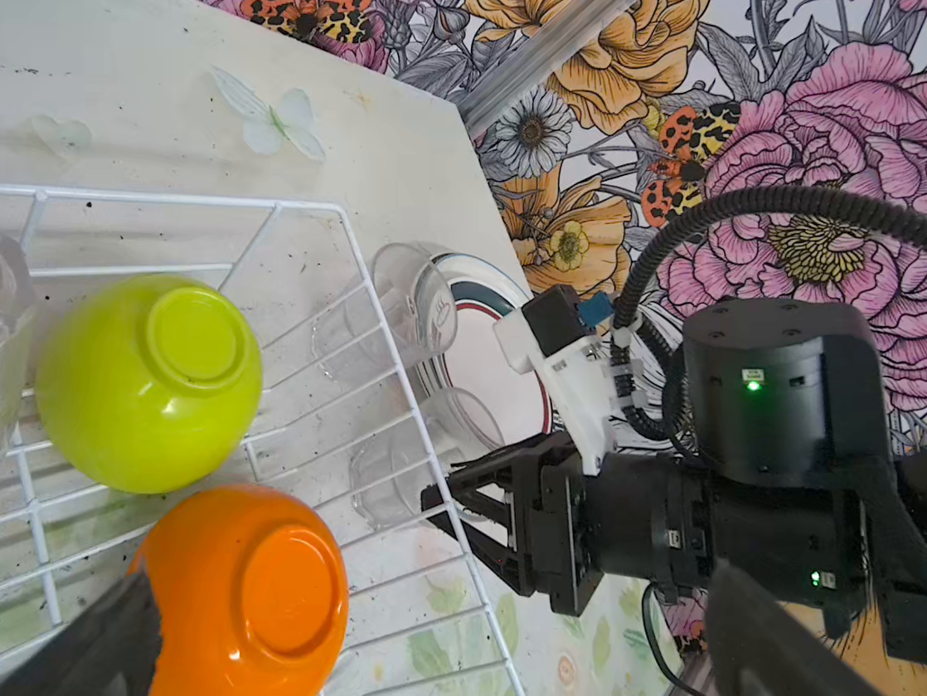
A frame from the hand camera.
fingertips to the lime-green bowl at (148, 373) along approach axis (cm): 16
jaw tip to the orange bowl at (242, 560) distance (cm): 19
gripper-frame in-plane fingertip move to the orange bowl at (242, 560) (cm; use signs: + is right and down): (-8, 13)
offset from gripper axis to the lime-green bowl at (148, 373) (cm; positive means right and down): (-13, 6)
